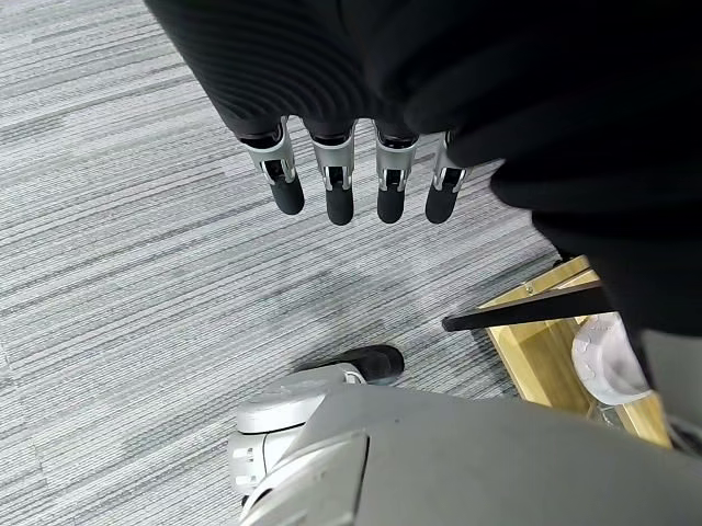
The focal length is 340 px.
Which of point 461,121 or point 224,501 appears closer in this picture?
point 461,121

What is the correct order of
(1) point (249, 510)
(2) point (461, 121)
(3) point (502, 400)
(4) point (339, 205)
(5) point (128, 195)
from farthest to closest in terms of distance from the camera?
(5) point (128, 195), (4) point (339, 205), (1) point (249, 510), (3) point (502, 400), (2) point (461, 121)

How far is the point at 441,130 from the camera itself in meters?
0.077

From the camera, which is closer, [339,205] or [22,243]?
[339,205]

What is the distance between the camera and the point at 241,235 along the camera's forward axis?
0.581m

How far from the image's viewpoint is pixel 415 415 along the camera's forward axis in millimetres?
114

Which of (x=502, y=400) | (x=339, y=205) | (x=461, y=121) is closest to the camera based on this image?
(x=461, y=121)

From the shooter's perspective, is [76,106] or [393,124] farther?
[76,106]

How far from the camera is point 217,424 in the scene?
52.2 cm

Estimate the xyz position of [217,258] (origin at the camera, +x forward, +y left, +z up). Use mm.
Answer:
(568, 233, 41)

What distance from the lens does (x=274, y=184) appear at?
0.512 feet

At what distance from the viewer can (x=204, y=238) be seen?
1.872 feet

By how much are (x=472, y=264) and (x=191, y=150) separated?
535 millimetres

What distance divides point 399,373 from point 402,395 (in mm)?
410

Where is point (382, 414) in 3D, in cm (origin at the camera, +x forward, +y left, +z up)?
(13.2, -0.9, -5.1)

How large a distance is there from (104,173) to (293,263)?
341 millimetres

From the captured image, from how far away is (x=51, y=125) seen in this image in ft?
1.873

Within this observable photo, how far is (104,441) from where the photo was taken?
49.9 centimetres

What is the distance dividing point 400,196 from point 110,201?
1.887 feet

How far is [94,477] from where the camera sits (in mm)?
490

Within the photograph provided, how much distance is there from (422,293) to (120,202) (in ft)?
1.728

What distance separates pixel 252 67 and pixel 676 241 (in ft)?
0.299

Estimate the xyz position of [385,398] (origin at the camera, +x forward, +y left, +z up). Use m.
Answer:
(0.187, -0.015, -0.063)
